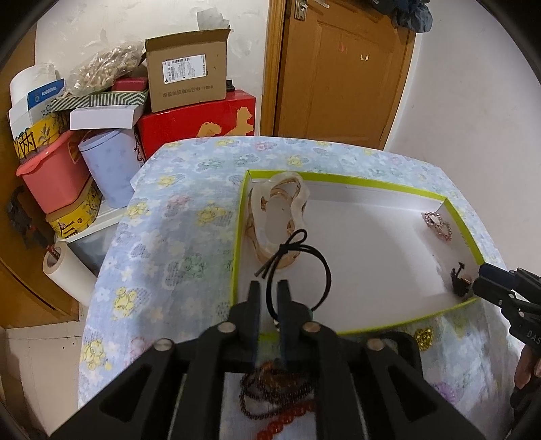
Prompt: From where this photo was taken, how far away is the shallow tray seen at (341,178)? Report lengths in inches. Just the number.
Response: 8

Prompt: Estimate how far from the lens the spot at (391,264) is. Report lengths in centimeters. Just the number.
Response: 17

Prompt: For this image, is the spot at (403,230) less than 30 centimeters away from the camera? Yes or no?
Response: yes

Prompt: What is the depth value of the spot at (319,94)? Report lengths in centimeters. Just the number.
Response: 77

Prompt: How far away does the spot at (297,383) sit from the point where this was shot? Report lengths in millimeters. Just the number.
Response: 103

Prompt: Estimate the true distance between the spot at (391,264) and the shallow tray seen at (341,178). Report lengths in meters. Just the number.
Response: 0.10

